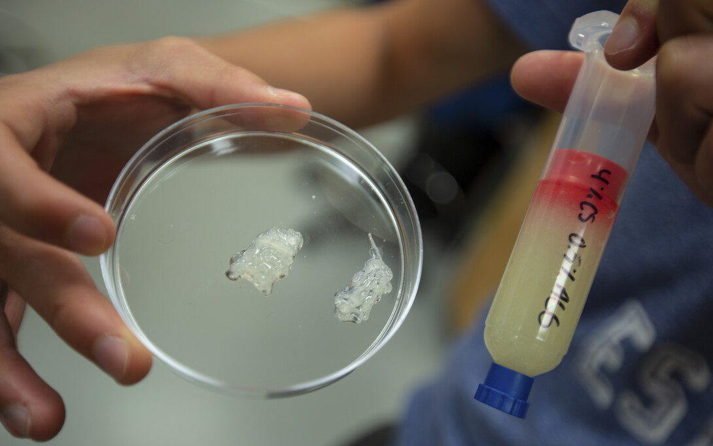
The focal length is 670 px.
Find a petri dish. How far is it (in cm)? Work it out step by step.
Location: (226, 217)
Opposite edges: (112, 246), (420, 249)
Apparent size = √((420 - 112)² + (249 - 246)²) = 308 px
Actual size ≈ 9.8 cm
Depth = focal length × actual size / apparent size = 670 × 9.8 / 308 = 21.3 cm
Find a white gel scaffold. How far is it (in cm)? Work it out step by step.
Location: (364, 289)
Opposite edges: (343, 321), (382, 259)
Apparent size = √((382 - 343)² + (321 - 259)²) = 73 px
Actual size ≈ 2.3 cm
Depth = focal length × actual size / apparent size = 670 × 2.3 / 73 = 21.1 cm
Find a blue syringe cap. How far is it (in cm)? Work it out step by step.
Location: (505, 390)
Opposite edges: (485, 380), (529, 403)
Apparent size = √((529 - 485)² + (403 - 380)²) = 50 px
Actual size ≈ 1.2 cm
Depth = focal length × actual size / apparent size = 670 × 1.2 / 50 = 16.1 cm
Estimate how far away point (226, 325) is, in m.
0.203
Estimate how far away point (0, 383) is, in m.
0.177
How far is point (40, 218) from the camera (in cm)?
16.2
